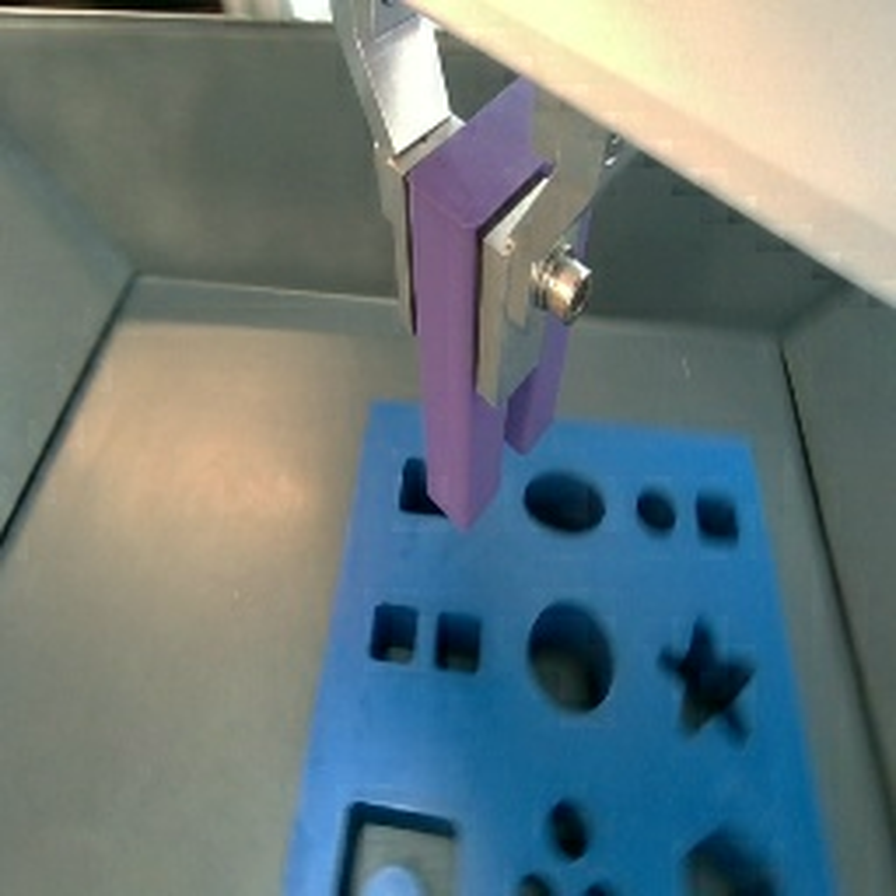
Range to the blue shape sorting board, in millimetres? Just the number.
307
